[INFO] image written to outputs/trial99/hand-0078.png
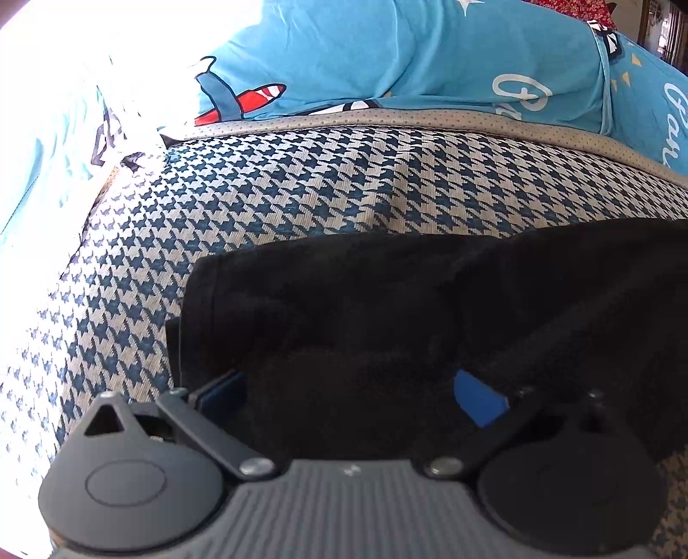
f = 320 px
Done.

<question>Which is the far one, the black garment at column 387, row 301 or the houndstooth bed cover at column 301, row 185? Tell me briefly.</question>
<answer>The houndstooth bed cover is farther.</answer>
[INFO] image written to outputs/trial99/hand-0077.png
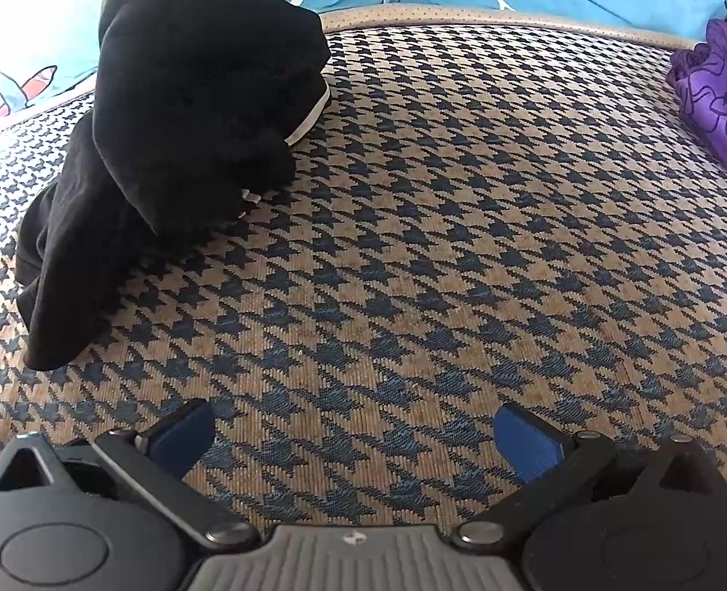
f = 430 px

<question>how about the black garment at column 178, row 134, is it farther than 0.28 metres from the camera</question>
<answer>no</answer>
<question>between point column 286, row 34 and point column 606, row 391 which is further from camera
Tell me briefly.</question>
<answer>point column 286, row 34</answer>
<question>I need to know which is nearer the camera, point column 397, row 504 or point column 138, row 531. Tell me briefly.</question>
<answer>It looks like point column 138, row 531 is nearer.</answer>
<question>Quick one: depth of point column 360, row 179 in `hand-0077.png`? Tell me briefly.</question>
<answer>Roughly 0.261 metres.</answer>
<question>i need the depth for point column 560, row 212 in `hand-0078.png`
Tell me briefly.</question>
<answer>Estimated at 0.231 metres.</answer>
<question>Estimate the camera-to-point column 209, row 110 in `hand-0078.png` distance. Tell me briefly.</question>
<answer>Looks like 0.345 metres.</answer>
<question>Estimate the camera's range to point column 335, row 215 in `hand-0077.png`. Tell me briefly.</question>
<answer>Roughly 0.241 metres from the viewpoint.</answer>
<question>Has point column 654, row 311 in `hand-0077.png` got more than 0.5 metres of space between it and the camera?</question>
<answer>no</answer>
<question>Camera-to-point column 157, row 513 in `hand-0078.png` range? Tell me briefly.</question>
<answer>Estimated at 0.040 metres.</answer>
